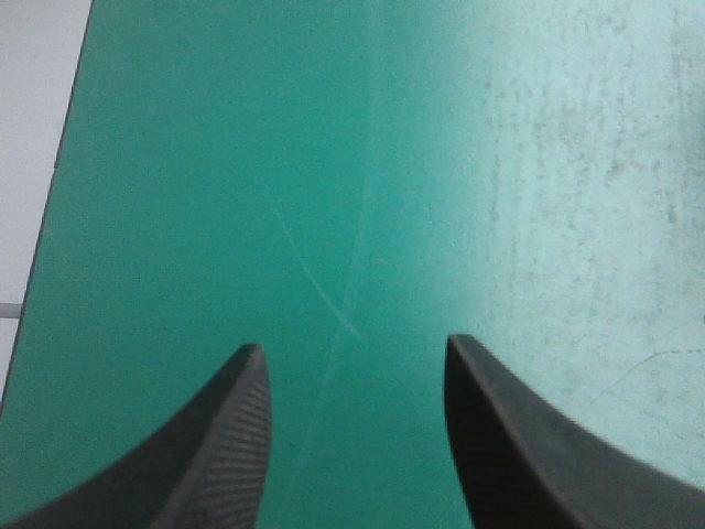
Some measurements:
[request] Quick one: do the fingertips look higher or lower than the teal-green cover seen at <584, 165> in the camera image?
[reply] Lower.
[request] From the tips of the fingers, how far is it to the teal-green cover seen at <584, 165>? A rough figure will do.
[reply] About 20 cm.
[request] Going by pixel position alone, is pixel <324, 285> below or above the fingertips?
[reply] Above.
